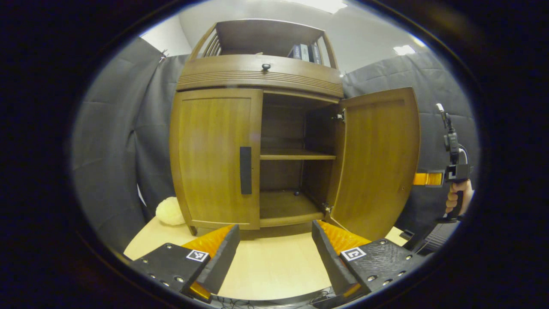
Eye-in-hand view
**Question:** Please give distance of the shoe cabinet at [214, 159] from pixel [228, 198]. [mm] No need to be exact. Answer in JSON.
**Answer:** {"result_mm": 152}

**Question:** I need to know which is nearer the camera, pixel [172, 81] or the shoe cabinet at [214, 159]. Answer in JSON.
**Answer:** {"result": "shoe cabinet at [214, 159]"}

**Question:** How much is the distance from pixel [184, 163] to pixel [329, 231] (mm)? No need to be exact. Answer in JSON.
**Answer:** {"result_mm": 410}

**Question:** Say the depth of pixel [329, 231]. [mm] No need to be exact. Answer in JSON.
**Answer:** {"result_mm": 113}

**Question:** Calculate the distance from pixel [337, 178] to pixel [332, 80]. [mm] No need to be exact. Answer in JSON.
**Answer:** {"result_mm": 430}

**Question:** Find the real distance, not the image one, between pixel [172, 81] and pixel [291, 216]. [mm] No need to be exact. Answer in JSON.
**Answer:** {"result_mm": 1330}

**Question:** What distance is pixel [184, 163] from the camera at (mm)? No need to be exact. Answer in JSON.
**Answer:** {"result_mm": 348}

